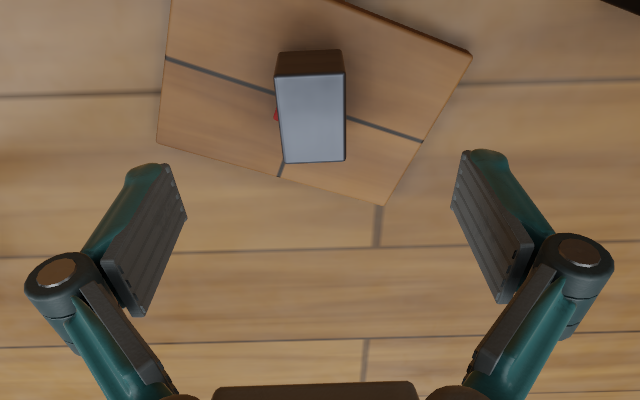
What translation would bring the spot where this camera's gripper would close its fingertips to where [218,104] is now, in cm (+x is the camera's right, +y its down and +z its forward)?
(-5.1, -4.3, 6.3)

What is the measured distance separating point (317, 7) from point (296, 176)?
0.092 m

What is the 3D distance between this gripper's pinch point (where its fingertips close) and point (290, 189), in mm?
112

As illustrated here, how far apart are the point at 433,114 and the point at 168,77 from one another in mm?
135

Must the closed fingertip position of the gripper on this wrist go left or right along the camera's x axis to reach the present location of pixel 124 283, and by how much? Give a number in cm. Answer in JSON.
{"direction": "left", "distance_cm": 4.9}

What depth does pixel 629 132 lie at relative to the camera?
0.224 meters

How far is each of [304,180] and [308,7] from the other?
94 mm

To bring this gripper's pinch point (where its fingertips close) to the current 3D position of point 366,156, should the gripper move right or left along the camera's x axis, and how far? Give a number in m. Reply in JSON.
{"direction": "right", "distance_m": 0.028}

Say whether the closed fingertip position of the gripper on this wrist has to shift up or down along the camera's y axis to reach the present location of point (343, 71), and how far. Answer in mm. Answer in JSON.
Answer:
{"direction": "up", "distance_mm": 46}

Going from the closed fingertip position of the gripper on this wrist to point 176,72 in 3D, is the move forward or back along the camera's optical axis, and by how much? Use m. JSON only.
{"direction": "forward", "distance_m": 0.052}

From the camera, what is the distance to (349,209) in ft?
0.846

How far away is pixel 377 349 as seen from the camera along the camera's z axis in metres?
0.368

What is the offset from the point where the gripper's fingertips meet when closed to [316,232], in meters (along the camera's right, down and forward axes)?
(-0.001, 0.028, 0.134)

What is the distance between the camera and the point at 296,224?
26.6cm

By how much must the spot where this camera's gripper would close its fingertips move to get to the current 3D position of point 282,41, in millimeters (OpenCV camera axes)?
(-16, -68, 43)

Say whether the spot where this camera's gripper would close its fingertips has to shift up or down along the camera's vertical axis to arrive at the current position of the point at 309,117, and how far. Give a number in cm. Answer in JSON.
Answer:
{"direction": "up", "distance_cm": 3.0}

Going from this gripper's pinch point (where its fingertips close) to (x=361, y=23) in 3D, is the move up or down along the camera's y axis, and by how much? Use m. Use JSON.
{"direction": "up", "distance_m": 0.074}

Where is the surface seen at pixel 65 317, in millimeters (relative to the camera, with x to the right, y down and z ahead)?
(-60, 28, 91)

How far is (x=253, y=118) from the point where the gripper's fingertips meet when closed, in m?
0.084

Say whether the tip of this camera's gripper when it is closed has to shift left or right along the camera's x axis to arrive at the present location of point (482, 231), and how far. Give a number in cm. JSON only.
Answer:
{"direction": "right", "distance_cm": 5.0}
